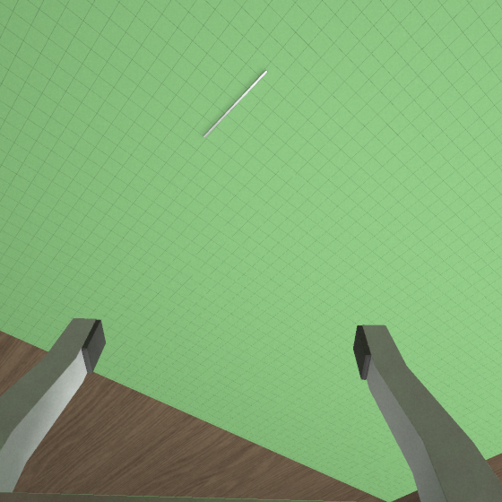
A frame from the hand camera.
Check whether the surface at x=152, y=35 sits less than 200 mm away from the jaw tips. True or false? False.
Hey, is the driver bit at x=235, y=103 within 100 mm of your fingertips right now? True or false? False.
With 200 mm more along my pointing direction, would I still be short of the surface at x=497, y=208? True or false? True.
Along the approach direction, how far is the surface at x=200, y=229 past the fingertips? Answer in millimetres. 297 mm ahead.
how far left-right is the surface at x=200, y=229 relative to the hand
Answer in millimetres. Approximately 54 mm left.
Relative to the gripper, how far over to the left or right is the surface at x=497, y=208? Answer in millimetres. Should be 272 mm right.
